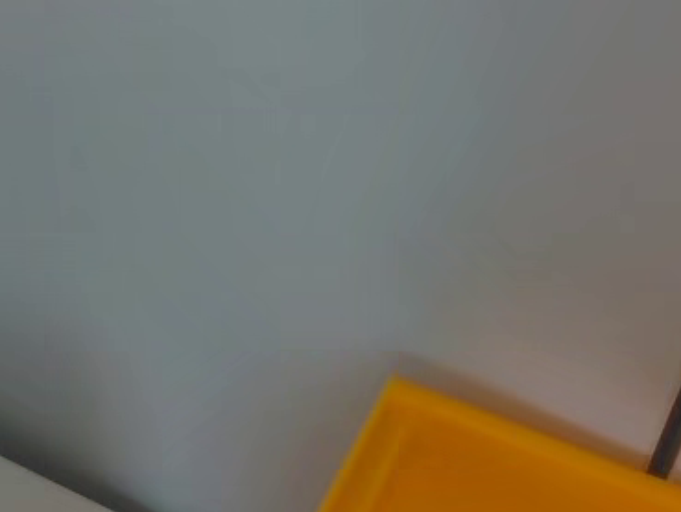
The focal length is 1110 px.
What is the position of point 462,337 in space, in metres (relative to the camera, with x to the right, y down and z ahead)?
(0.034, 0.023, 0.317)

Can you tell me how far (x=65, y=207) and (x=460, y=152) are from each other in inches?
5.68

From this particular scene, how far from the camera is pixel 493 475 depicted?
0.319 metres

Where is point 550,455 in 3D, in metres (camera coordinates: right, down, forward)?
(0.057, 0.054, 0.310)

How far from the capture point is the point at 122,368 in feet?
1.280

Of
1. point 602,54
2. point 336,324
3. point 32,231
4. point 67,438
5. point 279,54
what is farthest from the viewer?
point 67,438

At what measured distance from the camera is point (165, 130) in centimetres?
33.0

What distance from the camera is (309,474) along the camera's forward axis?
37.5 cm

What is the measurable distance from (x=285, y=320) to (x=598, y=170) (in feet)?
0.374

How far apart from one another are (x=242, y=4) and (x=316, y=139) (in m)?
0.041

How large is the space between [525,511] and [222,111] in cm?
14.1

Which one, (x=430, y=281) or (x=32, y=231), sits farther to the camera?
(x=32, y=231)

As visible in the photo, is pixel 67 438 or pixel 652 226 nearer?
pixel 652 226

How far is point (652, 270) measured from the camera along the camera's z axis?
0.921ft

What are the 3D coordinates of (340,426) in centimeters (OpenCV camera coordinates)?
(0.0, 5.4, 35.7)

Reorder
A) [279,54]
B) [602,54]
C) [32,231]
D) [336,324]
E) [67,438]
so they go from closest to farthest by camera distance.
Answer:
[602,54], [279,54], [336,324], [32,231], [67,438]

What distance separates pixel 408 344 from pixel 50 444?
17.3 centimetres

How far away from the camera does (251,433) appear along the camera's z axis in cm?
37.7

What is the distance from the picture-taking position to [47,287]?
0.387 meters

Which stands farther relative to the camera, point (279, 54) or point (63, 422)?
point (63, 422)

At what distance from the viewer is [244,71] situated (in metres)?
0.305

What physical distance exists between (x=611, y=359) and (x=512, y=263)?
0.036 metres

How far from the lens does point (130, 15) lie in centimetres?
31.5
